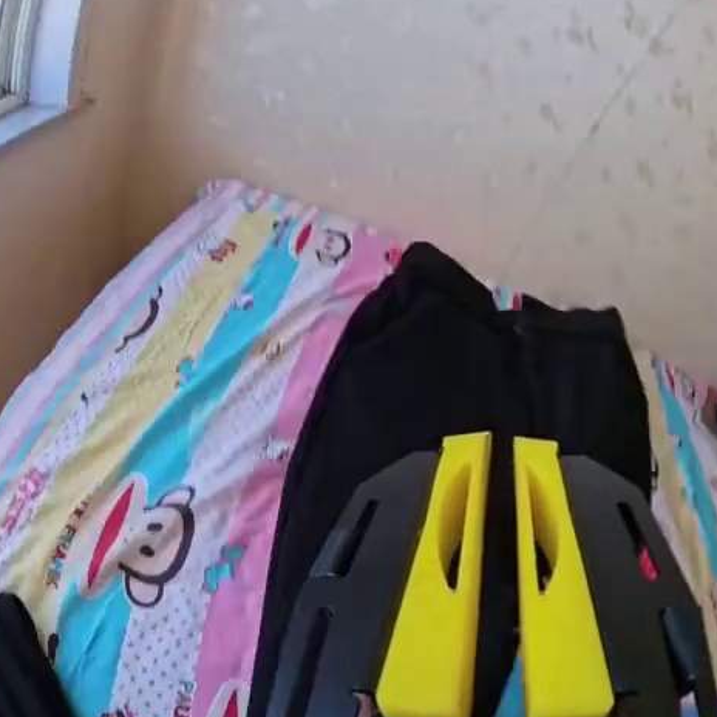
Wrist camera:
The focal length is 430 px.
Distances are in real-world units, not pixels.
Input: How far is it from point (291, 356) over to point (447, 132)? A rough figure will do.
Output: 0.63 meters.
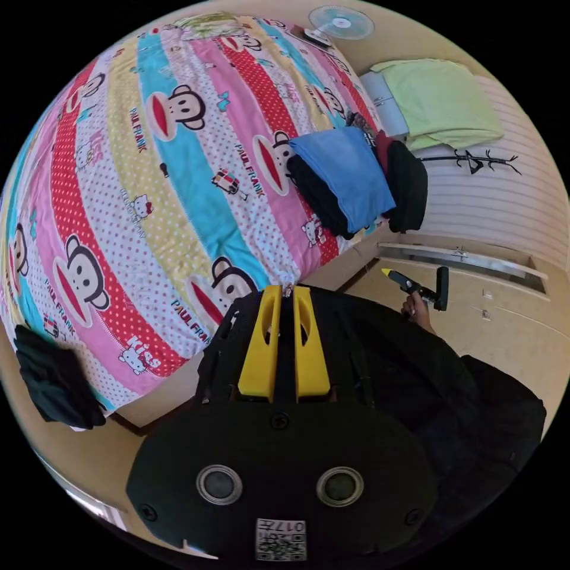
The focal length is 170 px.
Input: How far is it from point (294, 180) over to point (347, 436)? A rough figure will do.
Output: 0.51 meters.
